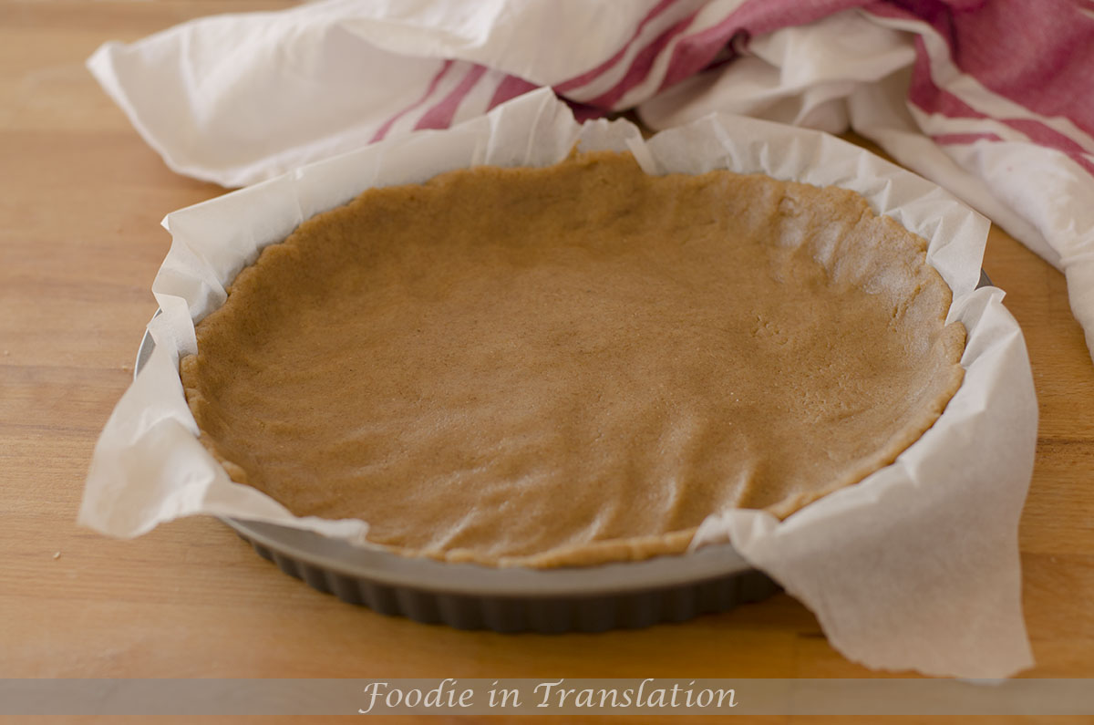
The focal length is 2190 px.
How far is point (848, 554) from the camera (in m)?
0.702
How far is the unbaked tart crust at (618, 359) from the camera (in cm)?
79.3
